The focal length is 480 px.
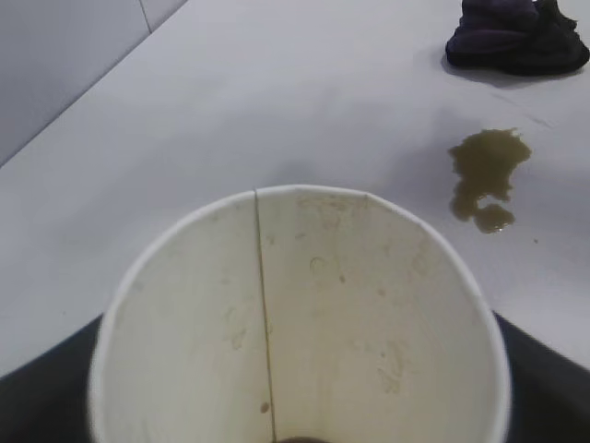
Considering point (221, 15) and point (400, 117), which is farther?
point (221, 15)

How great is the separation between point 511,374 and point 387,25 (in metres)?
0.37

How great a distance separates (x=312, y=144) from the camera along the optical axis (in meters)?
0.31

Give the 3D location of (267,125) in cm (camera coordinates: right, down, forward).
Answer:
(-2.3, -5.8, 33.2)

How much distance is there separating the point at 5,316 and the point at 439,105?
11.40 inches

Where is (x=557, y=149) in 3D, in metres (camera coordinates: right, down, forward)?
(0.152, -0.036, 0.285)

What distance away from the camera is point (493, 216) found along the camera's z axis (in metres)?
0.26

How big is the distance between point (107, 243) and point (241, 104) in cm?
13.8

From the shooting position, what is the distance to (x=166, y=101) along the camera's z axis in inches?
14.64

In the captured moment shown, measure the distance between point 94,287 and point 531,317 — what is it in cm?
22.6

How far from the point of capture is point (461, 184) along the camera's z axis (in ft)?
0.91

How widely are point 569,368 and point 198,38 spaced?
0.41 meters

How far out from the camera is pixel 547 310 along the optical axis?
22.6cm

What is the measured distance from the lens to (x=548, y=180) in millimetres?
272

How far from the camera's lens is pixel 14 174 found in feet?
1.10

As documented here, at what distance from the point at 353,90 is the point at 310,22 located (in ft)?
0.40

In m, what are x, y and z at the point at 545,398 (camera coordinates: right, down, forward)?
(0.037, 0.029, 0.073)

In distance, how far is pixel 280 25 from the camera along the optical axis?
0.43m

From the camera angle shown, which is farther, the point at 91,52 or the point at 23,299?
the point at 91,52

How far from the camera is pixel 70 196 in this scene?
315mm
